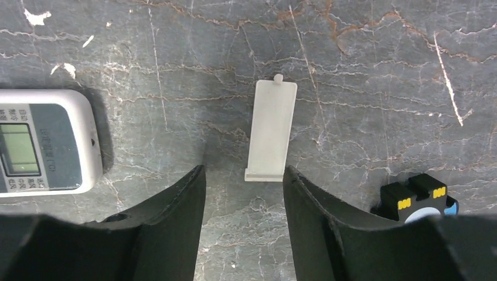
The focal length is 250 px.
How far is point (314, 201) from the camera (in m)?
0.091
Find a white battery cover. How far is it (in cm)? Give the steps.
Pixel: (271, 130)
Edge pixels: (264, 181), (278, 73)
Span in pixels = √((278 − 264)² + (181 − 73)²) = 109 px
Physical span ≈ 6.7 cm
Depth = focal length × physical span / span in pixels = 250 × 6.7 / 109 = 15.4 cm
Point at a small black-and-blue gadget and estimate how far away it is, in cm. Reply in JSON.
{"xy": [419, 199], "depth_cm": 16.5}
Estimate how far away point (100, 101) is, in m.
0.133
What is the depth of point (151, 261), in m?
0.064
